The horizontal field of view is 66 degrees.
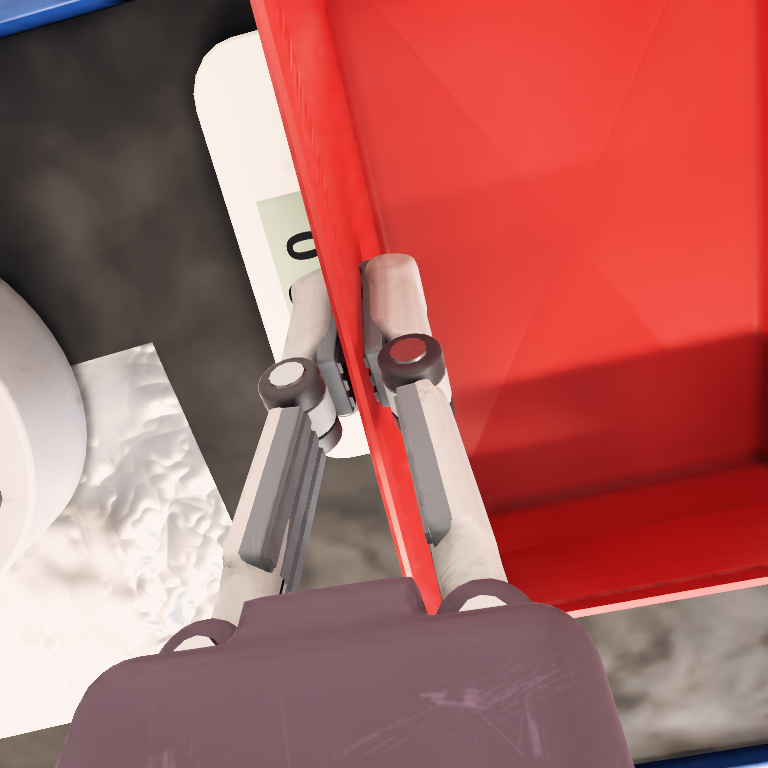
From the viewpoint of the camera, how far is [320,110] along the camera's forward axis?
123 mm

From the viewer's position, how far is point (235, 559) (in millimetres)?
80

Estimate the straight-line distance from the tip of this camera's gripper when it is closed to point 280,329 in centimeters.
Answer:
11.9

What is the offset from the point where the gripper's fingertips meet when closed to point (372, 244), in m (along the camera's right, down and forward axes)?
(0.002, -0.032, 0.059)

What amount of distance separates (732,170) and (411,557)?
0.606ft

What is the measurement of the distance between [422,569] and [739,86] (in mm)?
194

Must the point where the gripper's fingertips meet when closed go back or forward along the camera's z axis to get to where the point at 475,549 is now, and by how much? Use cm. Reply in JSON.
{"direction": "back", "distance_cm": 5.3}

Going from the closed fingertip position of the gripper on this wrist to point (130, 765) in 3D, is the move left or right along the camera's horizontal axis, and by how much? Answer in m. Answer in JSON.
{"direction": "left", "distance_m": 0.018}

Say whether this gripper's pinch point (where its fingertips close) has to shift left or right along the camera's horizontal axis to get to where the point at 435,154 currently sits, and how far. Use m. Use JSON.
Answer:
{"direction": "right", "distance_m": 0.024}

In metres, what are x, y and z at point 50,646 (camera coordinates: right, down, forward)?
(-0.184, 0.145, 0.323)

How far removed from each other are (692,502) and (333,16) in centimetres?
22.2

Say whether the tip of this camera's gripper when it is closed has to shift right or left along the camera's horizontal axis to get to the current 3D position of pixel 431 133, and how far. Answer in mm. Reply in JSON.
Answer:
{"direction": "right", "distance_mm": 22}

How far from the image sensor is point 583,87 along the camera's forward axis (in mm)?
200

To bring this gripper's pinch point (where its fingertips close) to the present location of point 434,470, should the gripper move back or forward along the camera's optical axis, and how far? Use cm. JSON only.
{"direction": "back", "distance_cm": 4.5}

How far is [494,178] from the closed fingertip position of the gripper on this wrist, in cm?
11.2

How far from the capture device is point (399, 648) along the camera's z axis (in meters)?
0.056

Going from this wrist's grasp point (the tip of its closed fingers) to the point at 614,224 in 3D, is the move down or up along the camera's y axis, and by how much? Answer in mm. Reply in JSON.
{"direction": "up", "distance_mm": 46}

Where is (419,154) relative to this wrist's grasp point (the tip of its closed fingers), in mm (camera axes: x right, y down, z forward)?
(18, -69, 79)

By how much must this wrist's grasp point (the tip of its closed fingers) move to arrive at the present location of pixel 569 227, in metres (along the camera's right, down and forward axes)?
(0.074, -0.045, 0.087)

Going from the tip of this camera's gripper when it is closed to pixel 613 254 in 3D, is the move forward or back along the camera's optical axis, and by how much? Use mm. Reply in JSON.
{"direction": "forward", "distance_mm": 90}
